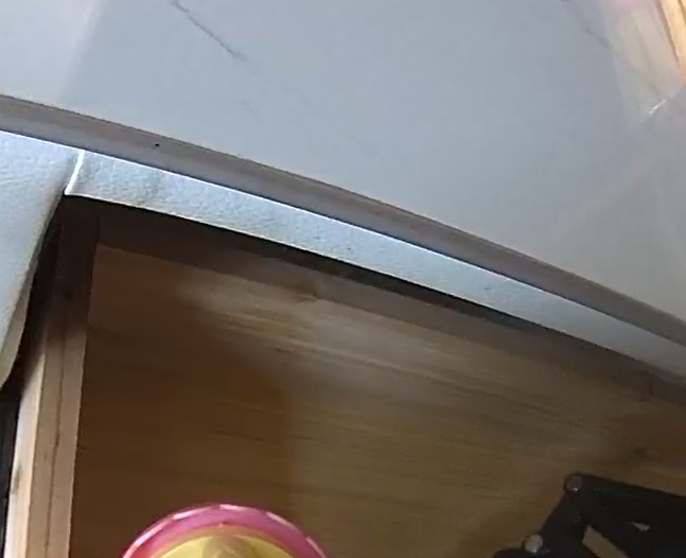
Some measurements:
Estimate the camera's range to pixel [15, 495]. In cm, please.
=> ~17.8cm
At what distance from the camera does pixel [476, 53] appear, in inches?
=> ~7.0in
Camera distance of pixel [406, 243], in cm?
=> ~14.1cm
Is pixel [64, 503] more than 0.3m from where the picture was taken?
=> no
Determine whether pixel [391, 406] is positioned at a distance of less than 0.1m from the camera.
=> no
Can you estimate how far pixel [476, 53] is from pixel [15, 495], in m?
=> ~0.154m
